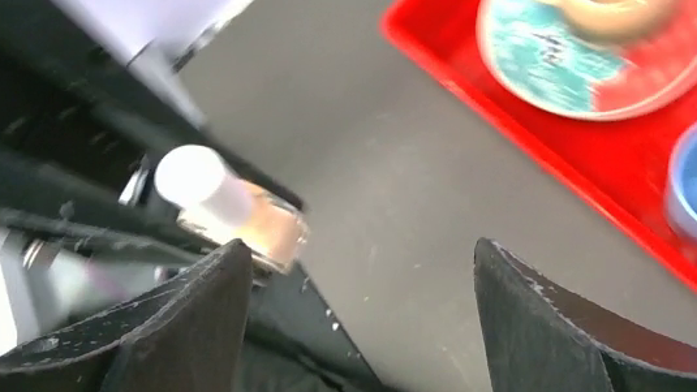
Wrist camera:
1. How far is it, along the gripper's heading, from the fingertips to the patterned plate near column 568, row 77? Roughly is fine.
Approx. 32 cm.
2. By how much, and which way, is the white cap off to the side of the gripper? Roughly is fine.
4 cm left.
3. How far off is the white cap from whoever took this picture? Roughly is fine.
Approx. 14 cm.
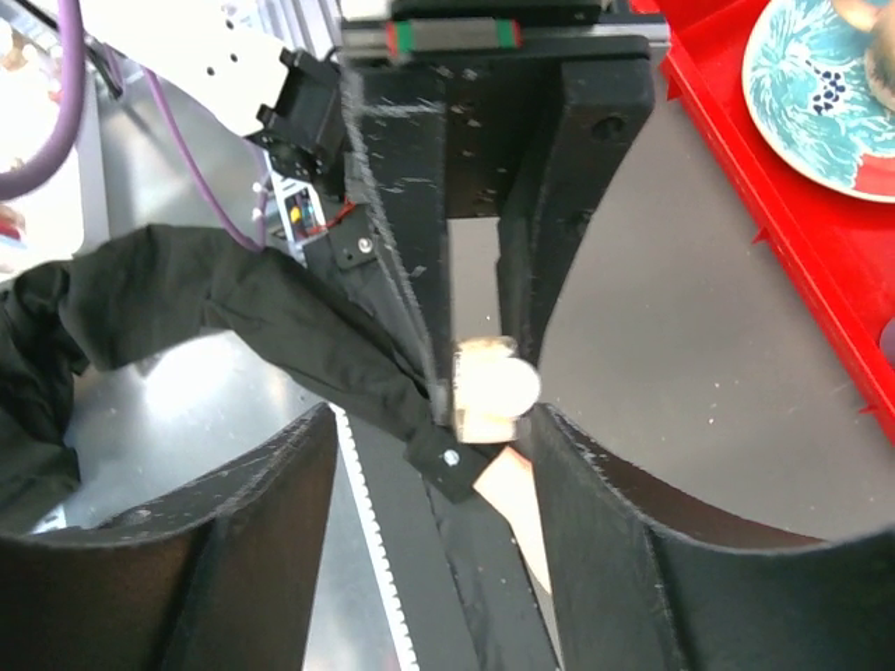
4. How far is it, along the gripper's heading, from the fingertips to the patterned plate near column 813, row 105? Roughly is fine.
Approx. 33 cm.
5. By how much, and which way, is the tray near column 831, row 238 off to the side of the gripper? Roughly is fine.
30 cm right.
6. How far off is the tray near column 831, row 238 from whoever took this picture? Roughly is fine.
Approx. 42 cm.
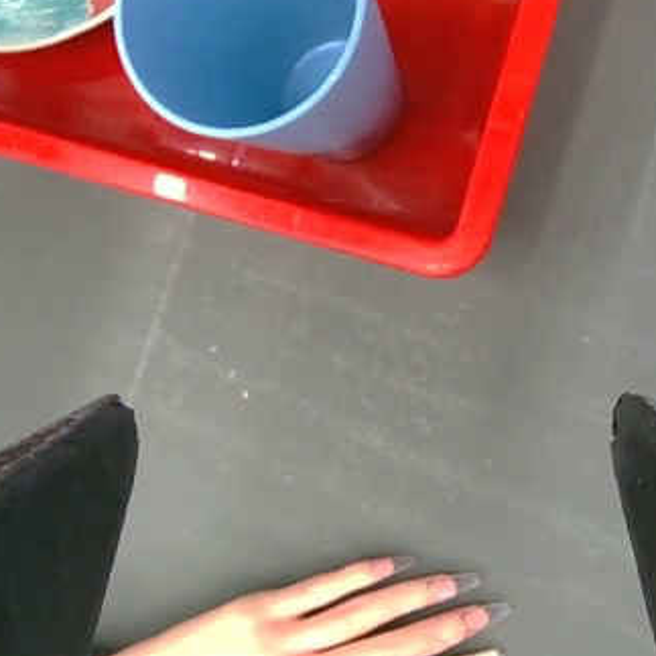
7. How far is it, along the gripper's heading, from the fingertips to the smooth blue cup? Roughly is fine.
Approx. 22 cm.
8. By how much, and which way, is the smooth blue cup off to the side of the gripper? Roughly is fine.
6 cm left.
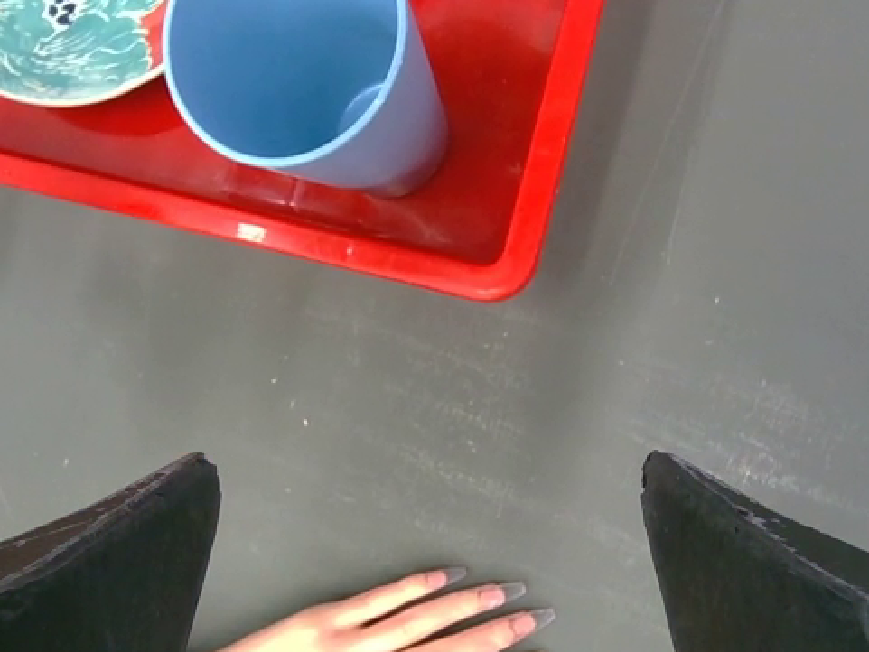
9. How far is it, along the gripper's heading, from the fingertips to the smooth blue cup? Roughly is fine.
Approx. 22 cm.
10. By how much, and which way, is the smooth blue cup off to the side of the gripper? Roughly is fine.
6 cm left.
